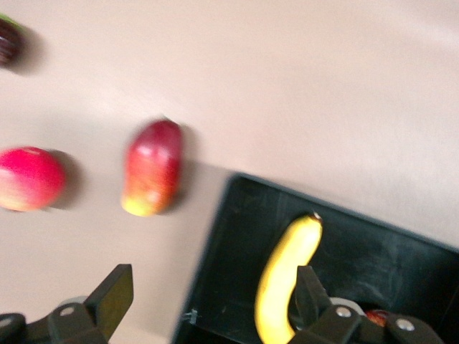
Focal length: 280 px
> From the fingertips, how would one move along the gripper's axes to arrive at the apple at [32, 175]?
a) left: 223 mm; up: 47 mm; forward: 162 mm b) right: 223 mm; up: 47 mm; forward: 162 mm c) left: 223 mm; down: 47 mm; forward: 162 mm d) right: 223 mm; down: 47 mm; forward: 162 mm
a) left: 223 mm; up: 47 mm; forward: 162 mm
> How far laterally do the gripper fingers have to travel to be aligned with the dark round fruit at [13, 49]?
a) left: 256 mm b) right: 256 mm
a) left: 256 mm
> How far off is the banana at [295, 249] from whoever took this picture?
a) 176 mm b) 95 mm c) 324 mm d) 52 mm
c) 324 mm
